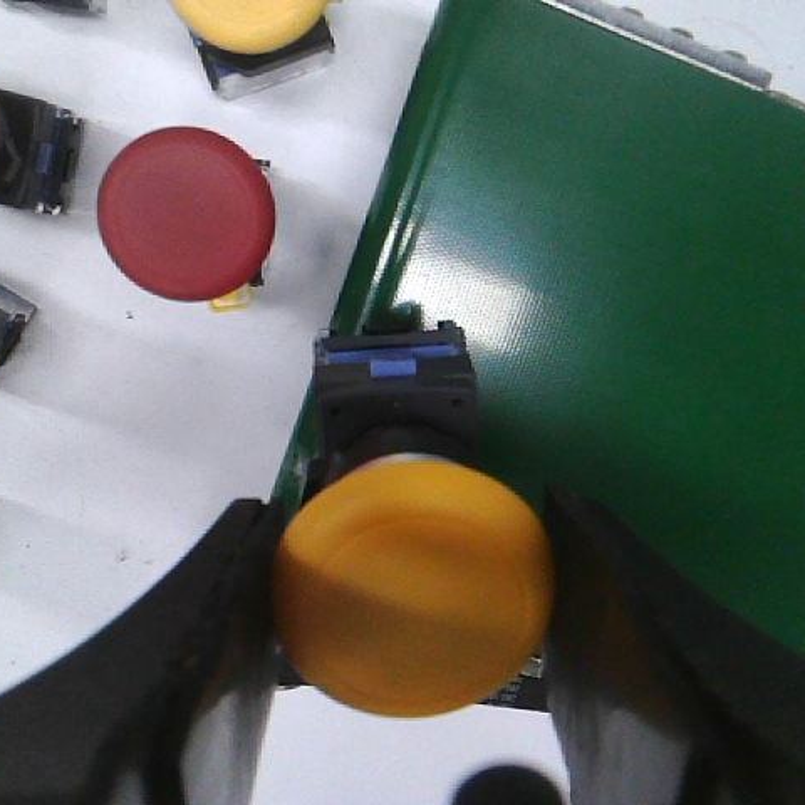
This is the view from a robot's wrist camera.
Question: Judging by the image, how wide do you think the yellow button located at (413, 569) is?
Answer: Best guess: 3.9 centimeters.

Question: Is the red button located at (185, 202)'s width under 5.1 centimeters? Return a boolean.
Answer: true

Question: What's the camera's distance to the yellow button located at (413, 569)?
Answer: 11.0 centimeters.

